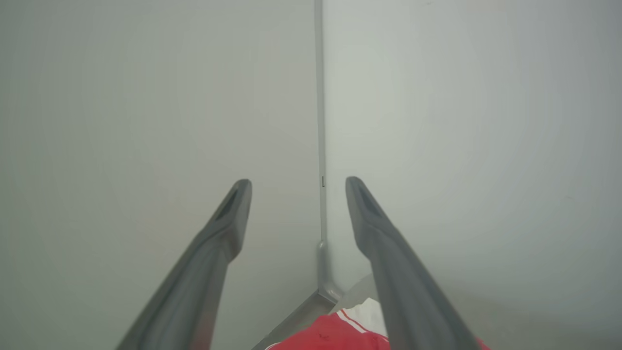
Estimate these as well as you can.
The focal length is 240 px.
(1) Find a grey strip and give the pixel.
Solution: column 319, row 121
